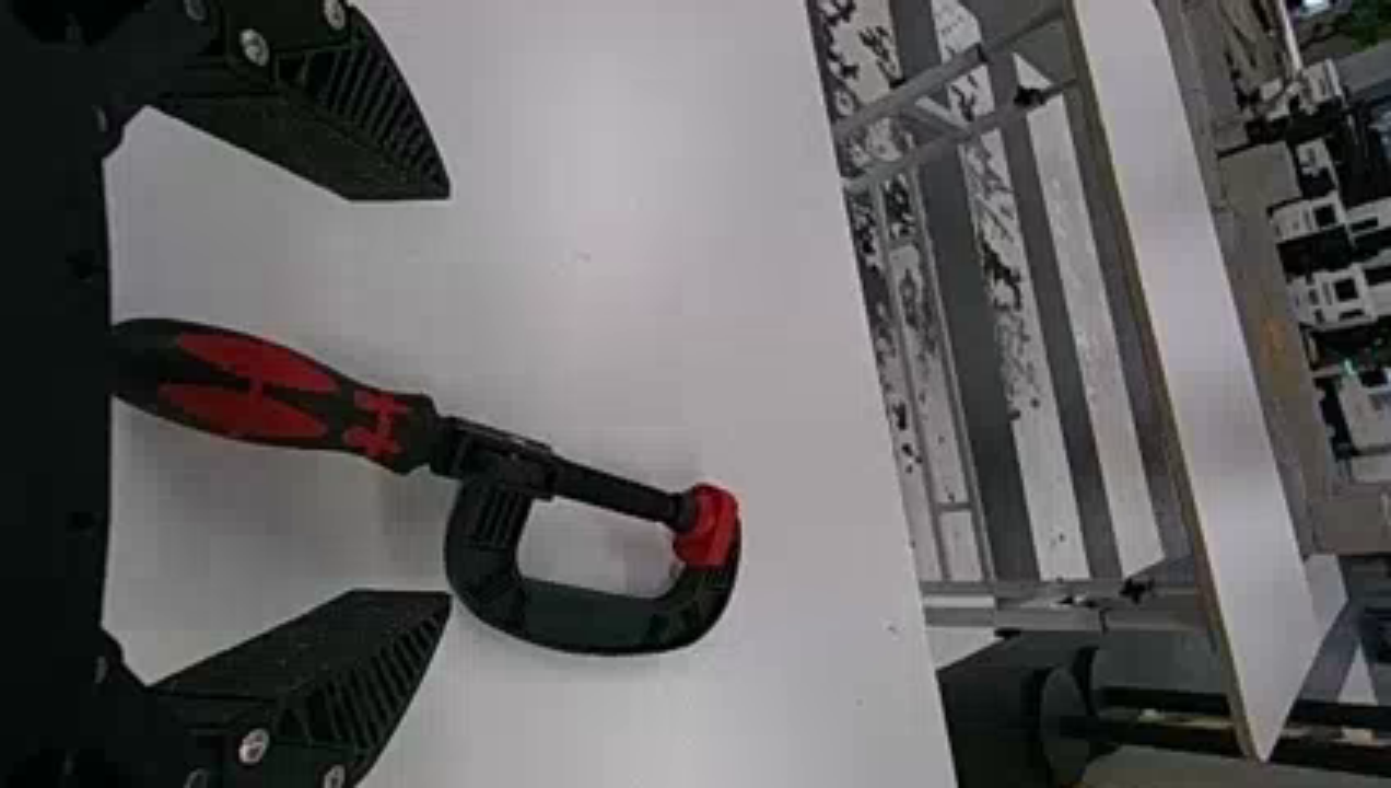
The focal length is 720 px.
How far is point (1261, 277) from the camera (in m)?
5.967
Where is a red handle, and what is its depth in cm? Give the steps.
Location: (205, 375)
Edge pixels: (262, 442), (285, 350)
Size in pixels = √((285 − 262)² + (442 − 350)²) = 95 px
Real size ≈ 2.3 cm
Depth = focal length × real size / size in pixels = 720 × 2.3 / 95 = 17.4 cm
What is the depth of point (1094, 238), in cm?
329.3
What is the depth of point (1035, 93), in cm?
140.7
